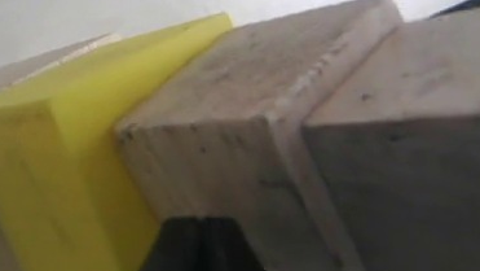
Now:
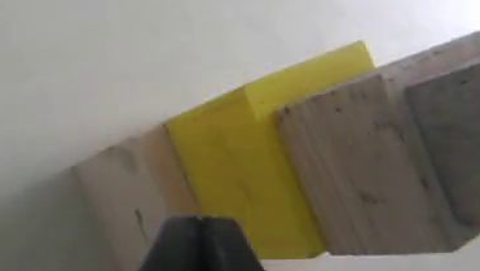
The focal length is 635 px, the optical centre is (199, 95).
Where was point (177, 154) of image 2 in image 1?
out of view
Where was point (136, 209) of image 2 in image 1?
out of view
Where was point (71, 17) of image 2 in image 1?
out of view
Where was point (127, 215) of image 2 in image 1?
out of view
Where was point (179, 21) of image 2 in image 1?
out of view
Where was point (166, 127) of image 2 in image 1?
out of view
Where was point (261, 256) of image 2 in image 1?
out of view
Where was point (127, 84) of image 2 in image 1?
out of view
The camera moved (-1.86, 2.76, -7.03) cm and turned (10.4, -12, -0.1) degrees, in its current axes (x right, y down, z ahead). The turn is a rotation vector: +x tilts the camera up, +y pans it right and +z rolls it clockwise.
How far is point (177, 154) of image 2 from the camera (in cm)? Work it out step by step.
In image 1: out of view, so can't triangulate
Depth ≈ 25.5 cm
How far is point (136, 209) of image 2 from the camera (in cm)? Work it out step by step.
In image 1: out of view, so can't triangulate
Depth ≈ 27.5 cm
